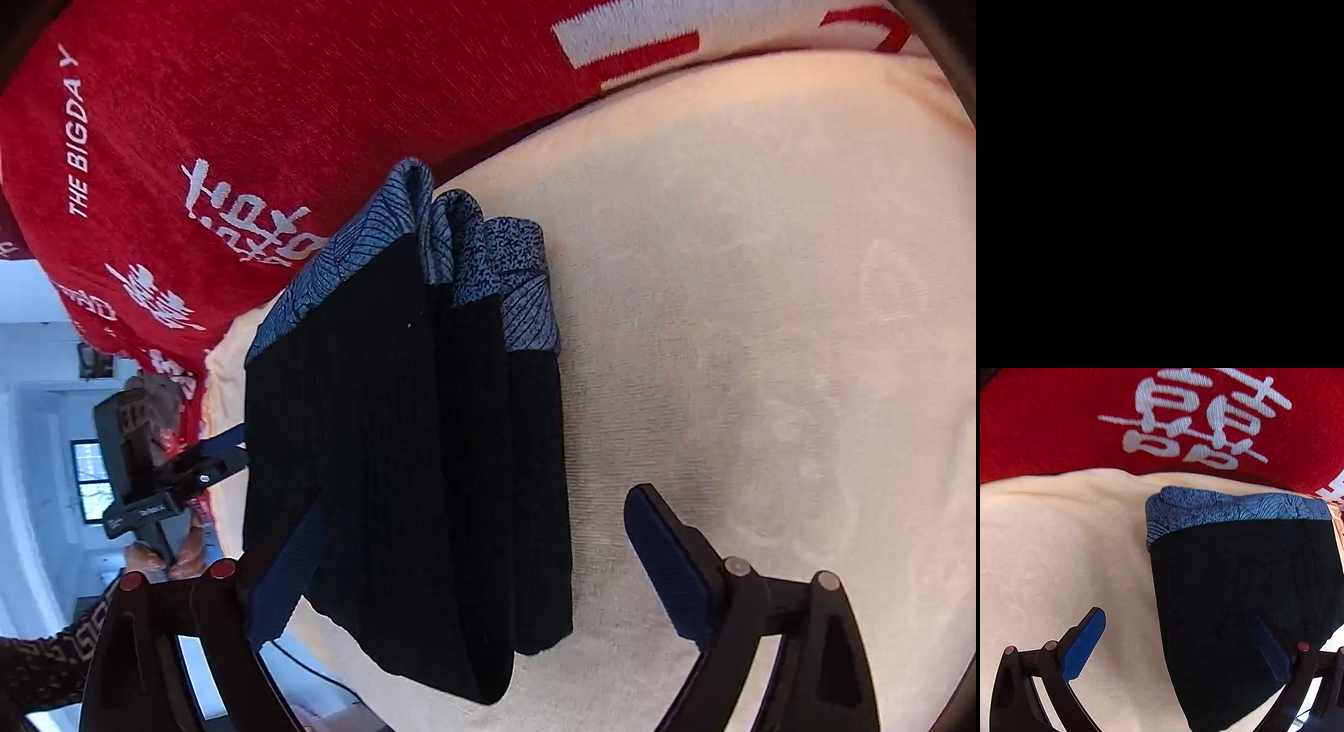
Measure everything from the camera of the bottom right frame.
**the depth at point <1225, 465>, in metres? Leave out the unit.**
0.199

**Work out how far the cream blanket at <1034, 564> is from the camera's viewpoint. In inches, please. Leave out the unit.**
5.9

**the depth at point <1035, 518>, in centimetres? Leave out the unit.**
16.1

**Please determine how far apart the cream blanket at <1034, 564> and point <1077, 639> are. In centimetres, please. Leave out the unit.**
12.4

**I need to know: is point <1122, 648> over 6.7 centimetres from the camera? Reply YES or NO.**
YES

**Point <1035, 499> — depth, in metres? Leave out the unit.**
0.166

